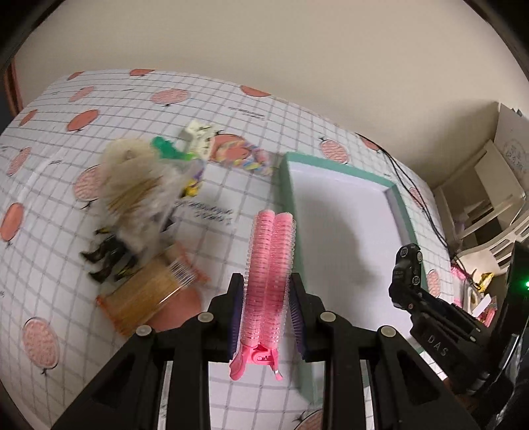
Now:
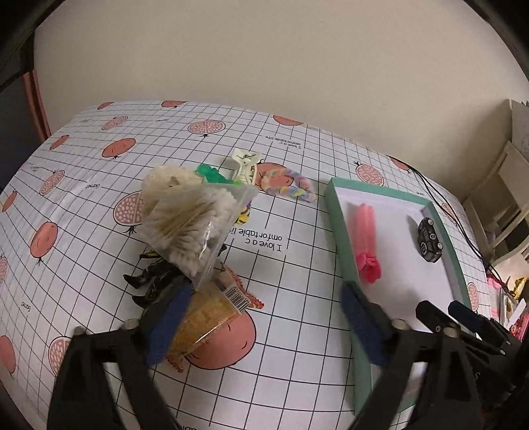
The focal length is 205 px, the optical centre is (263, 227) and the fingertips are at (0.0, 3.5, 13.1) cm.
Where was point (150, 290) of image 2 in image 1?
[103, 266]
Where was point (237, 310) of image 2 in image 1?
[181, 284]
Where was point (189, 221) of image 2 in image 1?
[136, 198]
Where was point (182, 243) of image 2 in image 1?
[128, 219]
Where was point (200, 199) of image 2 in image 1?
[147, 175]
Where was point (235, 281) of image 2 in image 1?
[181, 256]
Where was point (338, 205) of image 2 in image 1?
[289, 180]
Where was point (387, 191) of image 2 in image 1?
[349, 169]
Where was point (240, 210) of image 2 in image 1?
[186, 185]
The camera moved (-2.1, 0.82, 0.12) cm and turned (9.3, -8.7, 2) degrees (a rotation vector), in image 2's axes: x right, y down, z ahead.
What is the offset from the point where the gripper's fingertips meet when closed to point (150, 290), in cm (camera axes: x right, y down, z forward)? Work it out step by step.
Same point in image 1: (103, 266)
Lens distortion: large, but it has little effect on this depth
Without the rotation = (103, 266) rotated by (-9.3, 8.7, -2) degrees = (144, 301)
Parallax in y = 301 - 290 = 11 px
Pixels from centre = 301 - 227 = 74 px
Depth = (focal length * move down - pixels from centre * move ahead) / parallax = (205 * 0.82 - 74 * 0.12) / 11 = (168.1 - 8.88) / 11 = 159.22 / 11 = 14.5 cm
Right of the camera ≈ -9.4 cm
Down from the camera ≈ 5.2 cm
From the fingertips = (right, down, depth) - fingertips = (-9.4, 5.2, 14.5) - (0.0, 3.5, 13.1) = (-9.4, 1.7, 1.4) cm
Would closing now pinch that exact spot? no
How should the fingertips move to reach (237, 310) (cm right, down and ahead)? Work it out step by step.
Same point in image 1: (181, 284)
Lens distortion: too large to triangulate
Depth by eye ≈ 14.9 cm
Right of the camera ≈ -2.0 cm
Down from the camera ≈ 6.4 cm
From the fingertips = (right, down, depth) - fingertips = (-2.0, 6.4, 14.9) - (0.0, 3.5, 13.1) = (-2.0, 2.9, 1.8) cm
Would closing now pinch that exact spot? no
